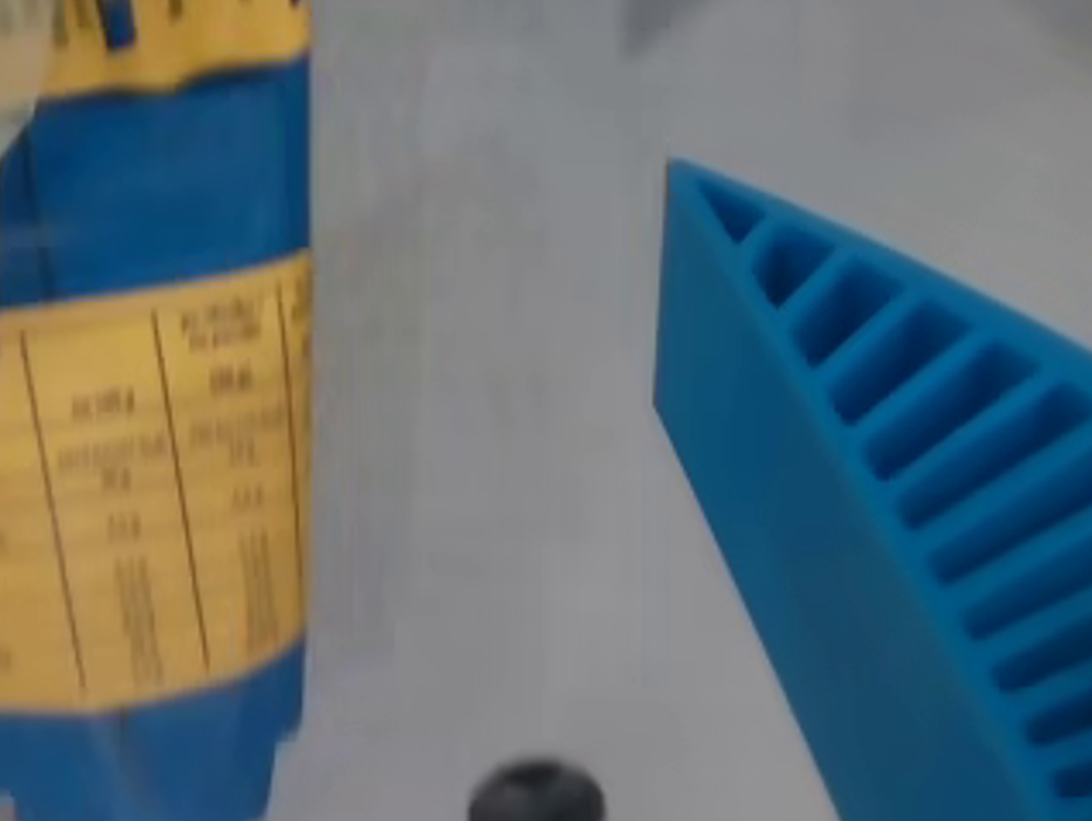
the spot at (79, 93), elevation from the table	1.0 in.
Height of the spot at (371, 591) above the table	0.0 in.
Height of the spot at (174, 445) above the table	1.1 in.
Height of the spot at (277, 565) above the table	0.9 in.
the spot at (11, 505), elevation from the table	1.2 in.
